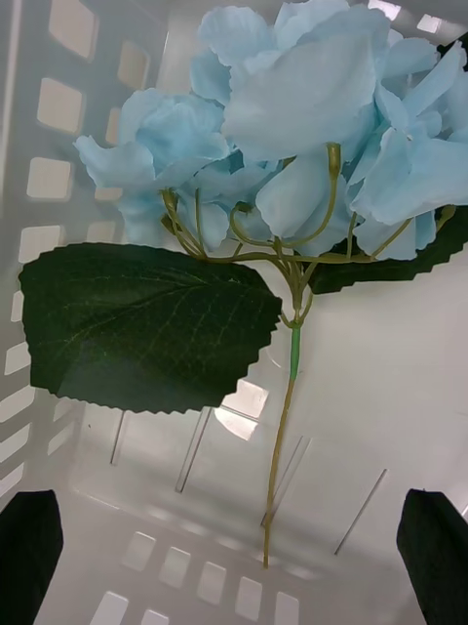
Q: What is the depth value of the spot at x=89, y=316?
[A] 7.3 centimetres
[B] 13.2 centimetres
A: B
Q: Is the basket located at x=58, y=176 further away from the camera than the spot at x=240, y=118?
[A] Yes
[B] No
A: A
Q: Distance of the spot at x=173, y=162 from the lens?
[A] 12.6 centimetres
[B] 7.1 centimetres
[C] 22.2 centimetres
A: A
Q: what is distance of the spot at x=183, y=452 to the camera
[A] 24.4 centimetres
[B] 53.5 centimetres
[C] 36.1 centimetres
[D] 16.5 centimetres
A: A
Q: What's the camera depth reading for the spot at x=387, y=241?
[A] 12.3 centimetres
[B] 44.8 centimetres
[C] 23.5 centimetres
[D] 85.3 centimetres
A: A
